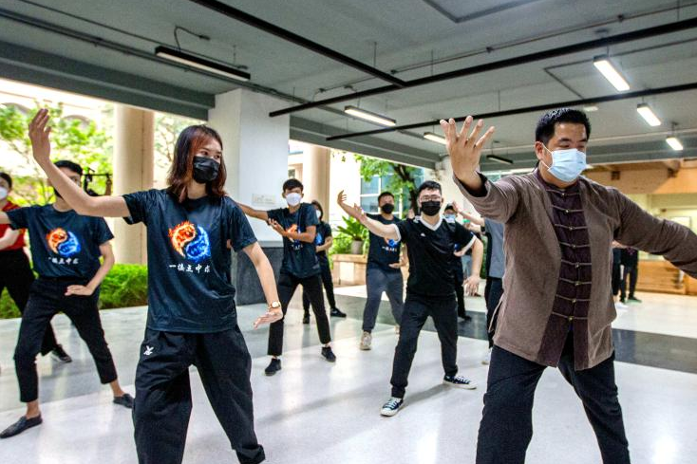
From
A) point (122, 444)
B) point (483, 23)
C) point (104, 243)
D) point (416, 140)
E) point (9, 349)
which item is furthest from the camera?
point (416, 140)

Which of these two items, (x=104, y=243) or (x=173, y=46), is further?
(x=173, y=46)

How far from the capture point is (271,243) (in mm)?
9454

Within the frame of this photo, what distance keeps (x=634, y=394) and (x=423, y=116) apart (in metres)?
8.56

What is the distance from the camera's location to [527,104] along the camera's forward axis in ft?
32.9

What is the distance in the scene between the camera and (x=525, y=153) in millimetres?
14793

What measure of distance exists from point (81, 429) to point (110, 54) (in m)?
6.27

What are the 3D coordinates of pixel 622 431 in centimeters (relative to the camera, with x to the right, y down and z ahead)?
(122, 89, 208)

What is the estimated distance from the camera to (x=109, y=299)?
8091 millimetres

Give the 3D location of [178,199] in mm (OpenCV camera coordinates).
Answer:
(-744, -138, 2110)

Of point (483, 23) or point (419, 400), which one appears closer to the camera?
point (419, 400)

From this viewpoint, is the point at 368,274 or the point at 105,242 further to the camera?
the point at 368,274

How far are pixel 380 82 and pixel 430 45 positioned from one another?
2054 mm

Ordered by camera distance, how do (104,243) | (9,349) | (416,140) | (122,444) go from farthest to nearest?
(416,140) > (9,349) > (104,243) > (122,444)

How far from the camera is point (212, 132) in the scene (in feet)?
7.17

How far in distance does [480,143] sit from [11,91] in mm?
20513

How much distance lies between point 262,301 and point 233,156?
286 cm

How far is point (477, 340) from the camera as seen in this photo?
19.0 feet

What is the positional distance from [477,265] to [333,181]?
2261 centimetres

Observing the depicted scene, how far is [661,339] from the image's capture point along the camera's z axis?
605cm

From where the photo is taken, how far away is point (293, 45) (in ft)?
23.4

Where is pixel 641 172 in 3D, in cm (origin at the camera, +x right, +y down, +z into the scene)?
(1041, -210, 1718)

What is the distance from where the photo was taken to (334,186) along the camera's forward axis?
26373 mm
